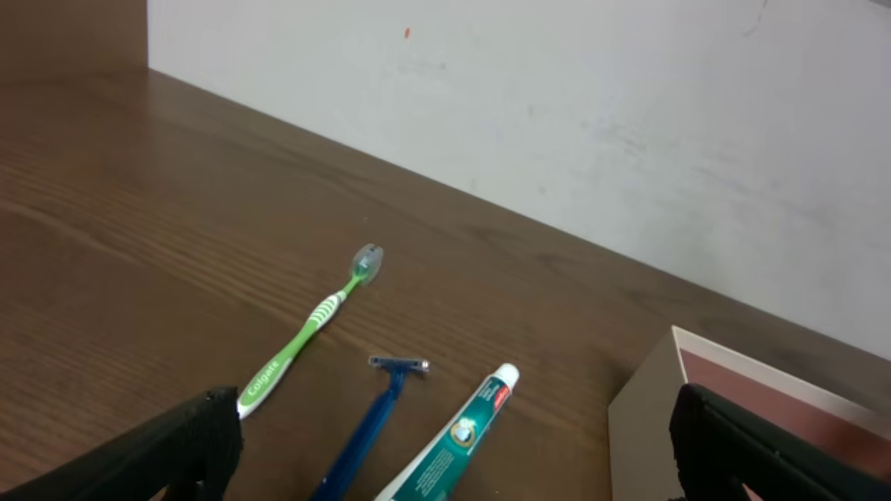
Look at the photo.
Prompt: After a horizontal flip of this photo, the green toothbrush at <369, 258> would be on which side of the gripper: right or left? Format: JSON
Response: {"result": "right"}

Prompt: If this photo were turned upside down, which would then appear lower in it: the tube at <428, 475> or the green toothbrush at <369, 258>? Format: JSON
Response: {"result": "the green toothbrush"}

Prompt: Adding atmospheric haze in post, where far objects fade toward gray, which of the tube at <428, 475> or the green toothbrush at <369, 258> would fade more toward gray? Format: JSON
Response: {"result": "the green toothbrush"}

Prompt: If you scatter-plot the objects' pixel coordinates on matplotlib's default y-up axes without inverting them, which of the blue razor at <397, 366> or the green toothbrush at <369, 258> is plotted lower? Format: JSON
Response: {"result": "the green toothbrush"}

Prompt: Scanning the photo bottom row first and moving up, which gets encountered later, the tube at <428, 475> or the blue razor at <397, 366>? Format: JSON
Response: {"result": "the blue razor"}

